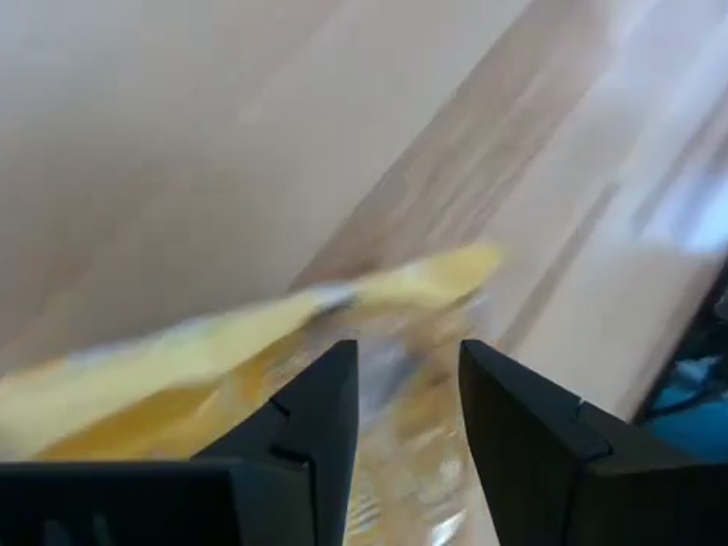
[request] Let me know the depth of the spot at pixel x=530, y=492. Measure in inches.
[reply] 2.8 inches.
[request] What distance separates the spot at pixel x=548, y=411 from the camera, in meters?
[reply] 0.071 meters.
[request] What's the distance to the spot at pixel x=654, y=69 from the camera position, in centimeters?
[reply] 21.8 centimeters.
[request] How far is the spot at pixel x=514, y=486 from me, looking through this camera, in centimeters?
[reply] 7.7 centimeters.
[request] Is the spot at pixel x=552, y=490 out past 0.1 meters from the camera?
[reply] No.
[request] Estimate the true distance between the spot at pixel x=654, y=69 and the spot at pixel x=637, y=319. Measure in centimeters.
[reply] 12.6 centimeters.
